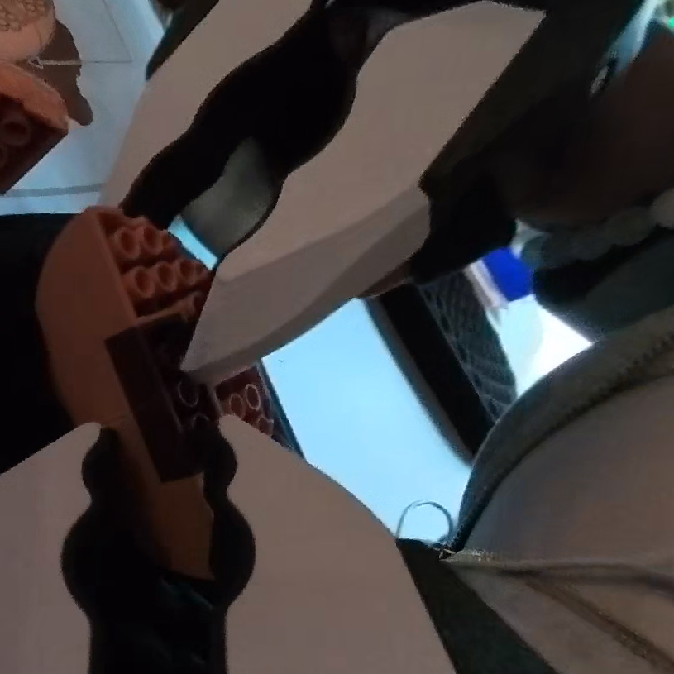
Input: Work out which of the brown brick located at (x=150, y=412) and the spot at pixel (x=67, y=150) is closer to the camera.
[A] the brown brick located at (x=150, y=412)
[B] the spot at pixel (x=67, y=150)
Output: [A] the brown brick located at (x=150, y=412)
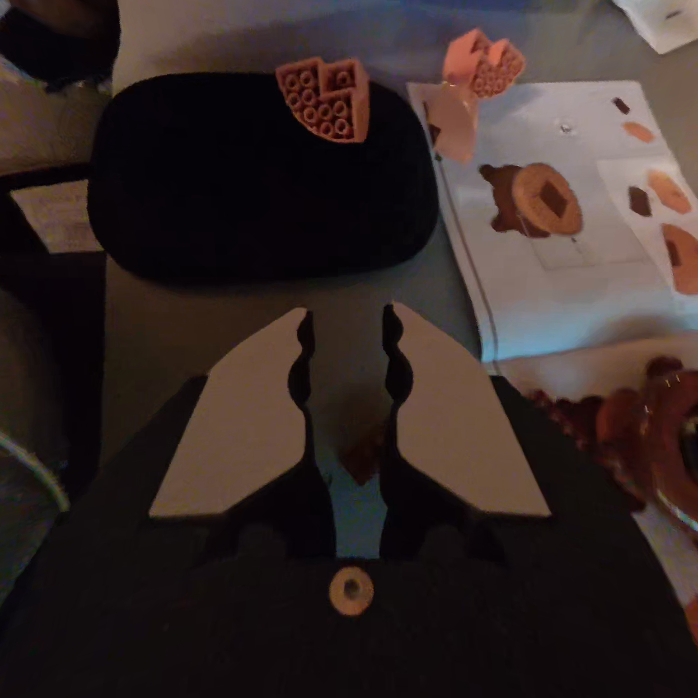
Input: Work out which of the open instruction booklet located at (x=615, y=281) and the spot at pixel (x=318, y=472) is closer to the camera.
[A] the spot at pixel (x=318, y=472)
[B] the open instruction booklet located at (x=615, y=281)
Output: [A] the spot at pixel (x=318, y=472)
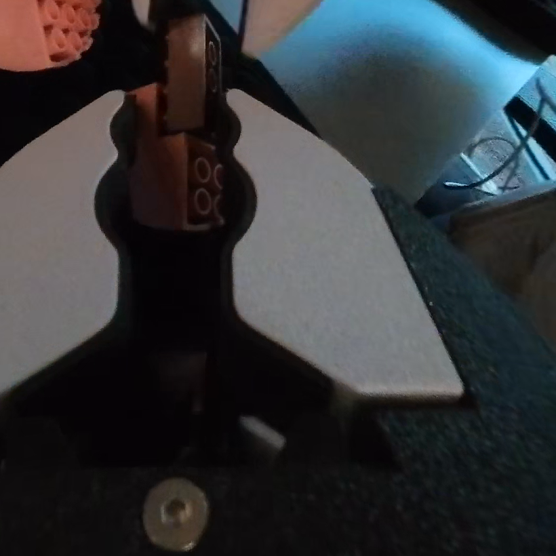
Input: Work out which of the spot at pixel (x=68, y=386) and the salmon quarter-round assembly located at (x=12, y=5) is closer to the camera.
[A] the spot at pixel (x=68, y=386)
[B] the salmon quarter-round assembly located at (x=12, y=5)
Output: [A] the spot at pixel (x=68, y=386)
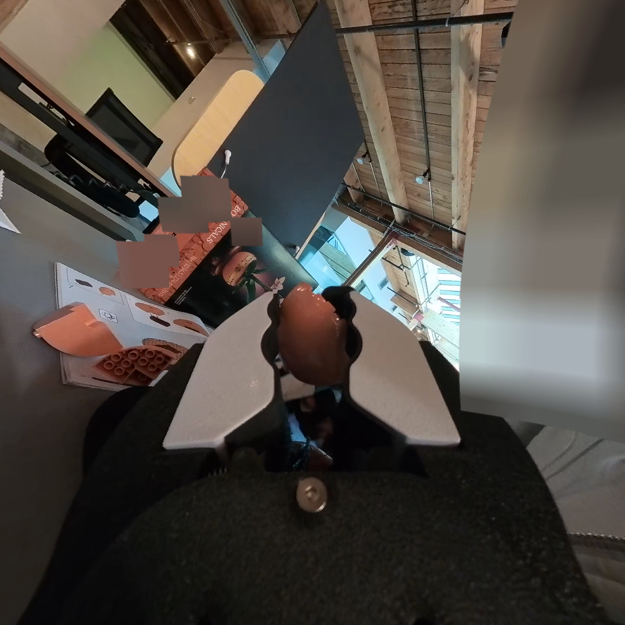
Input: Work out which of the spot at pixel (x=159, y=574) and the curved terracotta brick located at (x=309, y=338) is closer to the camera.
[A] the curved terracotta brick located at (x=309, y=338)
[B] the spot at pixel (x=159, y=574)
Output: [B] the spot at pixel (x=159, y=574)
